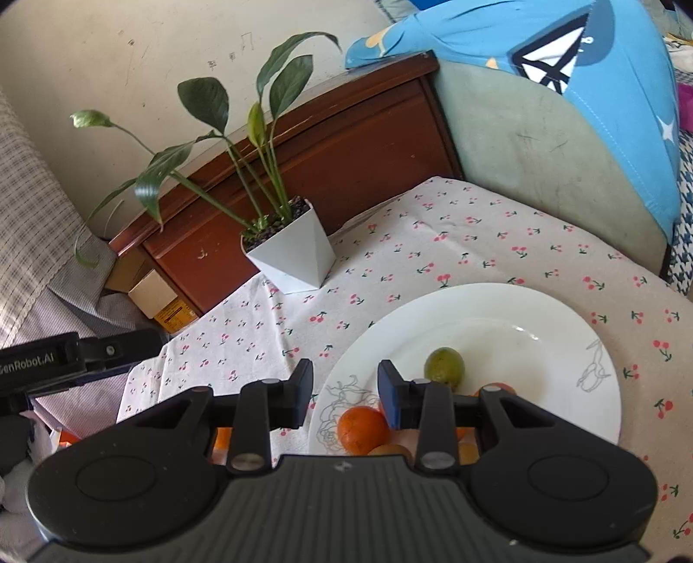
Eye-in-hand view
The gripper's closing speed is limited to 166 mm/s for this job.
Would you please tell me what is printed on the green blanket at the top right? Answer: The blanket is blue, with a cartoon-like print
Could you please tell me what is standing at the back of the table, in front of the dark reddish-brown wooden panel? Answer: A potted plant
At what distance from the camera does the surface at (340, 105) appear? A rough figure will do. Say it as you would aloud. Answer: Thirty-four centimetres.
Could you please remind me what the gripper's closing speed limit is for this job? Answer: The gripper's closing speed is limited to 166 mm/s.
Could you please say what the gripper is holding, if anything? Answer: It doesn't appear to be holding anything
